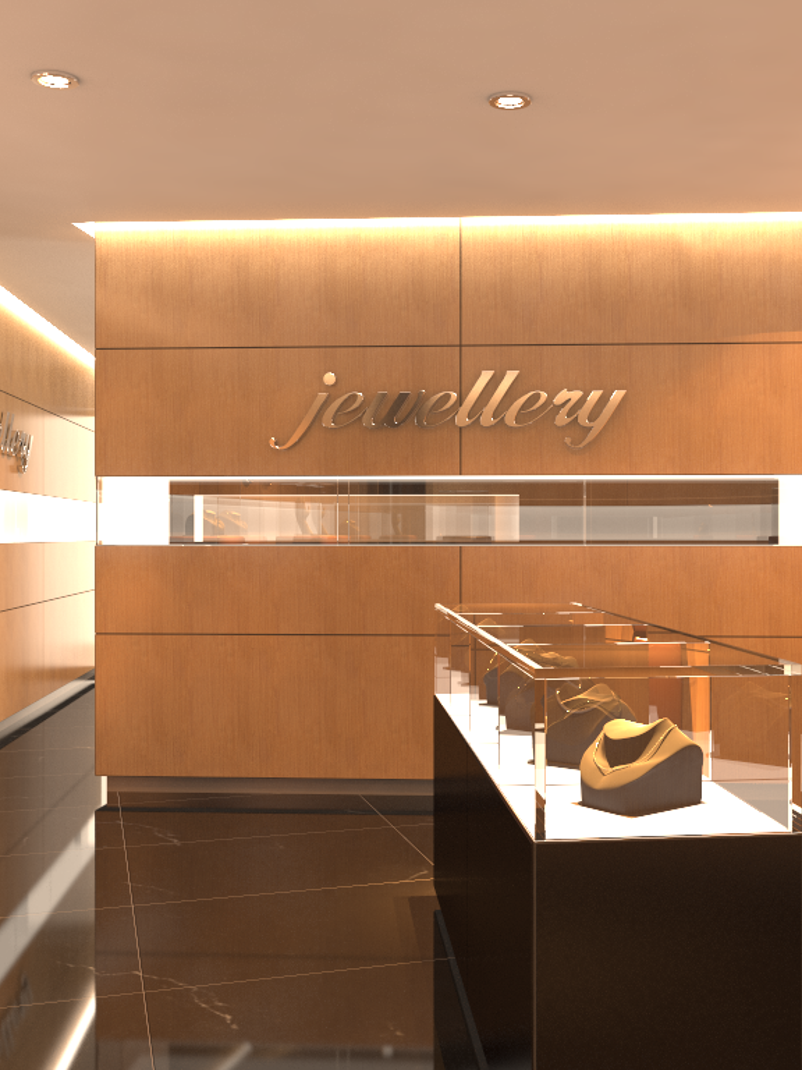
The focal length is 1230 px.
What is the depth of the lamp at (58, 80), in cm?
487.1
